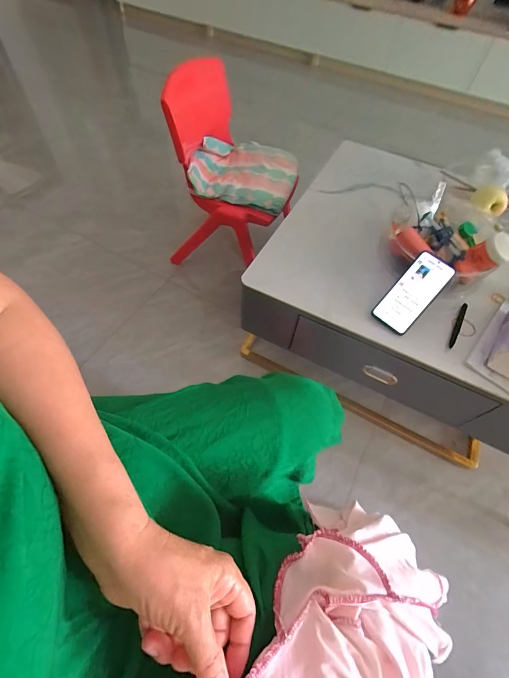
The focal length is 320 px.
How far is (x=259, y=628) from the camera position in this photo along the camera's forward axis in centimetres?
26.9

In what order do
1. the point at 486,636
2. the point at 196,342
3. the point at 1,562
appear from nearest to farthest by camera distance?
1. the point at 1,562
2. the point at 486,636
3. the point at 196,342

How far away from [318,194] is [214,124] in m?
0.56

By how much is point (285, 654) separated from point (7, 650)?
19.2cm

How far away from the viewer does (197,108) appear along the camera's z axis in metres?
1.03

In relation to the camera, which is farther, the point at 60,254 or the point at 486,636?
the point at 60,254

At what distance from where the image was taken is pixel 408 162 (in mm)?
926

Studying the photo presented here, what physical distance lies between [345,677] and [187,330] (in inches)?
35.22

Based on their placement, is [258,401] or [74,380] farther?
[258,401]

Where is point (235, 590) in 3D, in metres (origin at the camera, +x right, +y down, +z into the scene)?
(-0.015, 0.194, 0.248)

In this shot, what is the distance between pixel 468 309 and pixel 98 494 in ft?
2.42

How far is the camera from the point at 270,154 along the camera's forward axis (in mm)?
1010

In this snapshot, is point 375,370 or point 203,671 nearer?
point 203,671

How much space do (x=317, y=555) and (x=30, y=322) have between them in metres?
0.32

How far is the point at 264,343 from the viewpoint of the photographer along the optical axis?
0.99 metres

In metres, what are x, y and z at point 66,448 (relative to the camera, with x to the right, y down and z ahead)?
(-0.135, 0.079, 0.232)

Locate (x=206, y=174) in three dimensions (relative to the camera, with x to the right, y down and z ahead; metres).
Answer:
(-0.142, -0.484, 0.945)

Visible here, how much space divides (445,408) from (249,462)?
0.48 m

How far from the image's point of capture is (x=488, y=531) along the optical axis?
777 millimetres

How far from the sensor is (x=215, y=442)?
0.39 m

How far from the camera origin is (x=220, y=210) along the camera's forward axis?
2.992 feet

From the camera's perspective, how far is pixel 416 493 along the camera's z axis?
31.75 inches

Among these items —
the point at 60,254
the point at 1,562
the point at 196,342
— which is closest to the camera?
the point at 1,562
